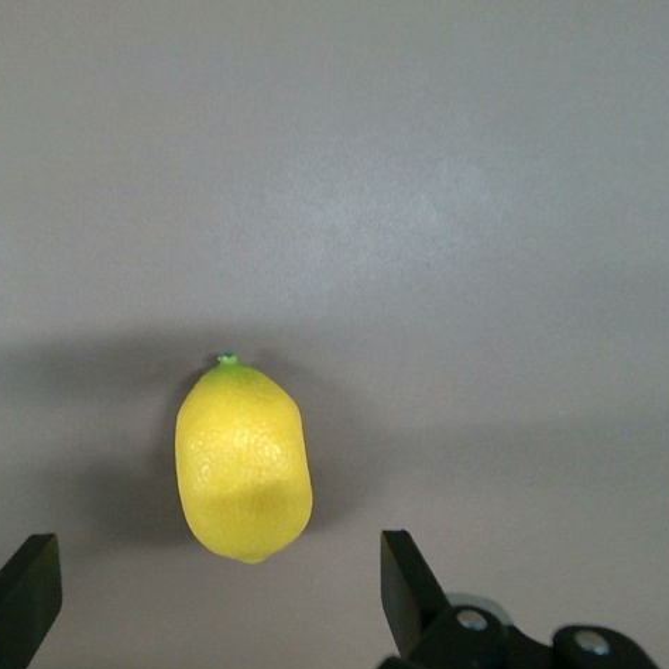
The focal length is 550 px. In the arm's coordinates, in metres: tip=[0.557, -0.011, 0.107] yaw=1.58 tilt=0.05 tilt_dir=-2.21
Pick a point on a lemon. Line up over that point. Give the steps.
Lemon: at (243, 473)
Going straight down, the gripper lands at: (232, 482)
Gap right in the image: about 0.004 m
Gap up in the image: about 0.003 m
Image right, in the arm's axes = (cos(yaw), sin(yaw)) = (cos(1.58), sin(1.58)) = (-0.009, 1.000)
Image up, in the arm's axes = (-sin(yaw), cos(yaw)) = (-1.000, -0.009)
Move = gap right * image right + gap up * image up = 0.004 * (-0.009, 1.000) + 0.003 * (-1.000, -0.009) = (-0.003, 0.004) m
Target = tip + move = (0.557, -0.011) + (-0.003, 0.004) = (0.554, -0.007) m
Length of the move = sqrt((-0.003)^2 + 0.004^2) = 0.005 m
Lined up already (within 0.02 m)? 0.005 < 0.02, so yes
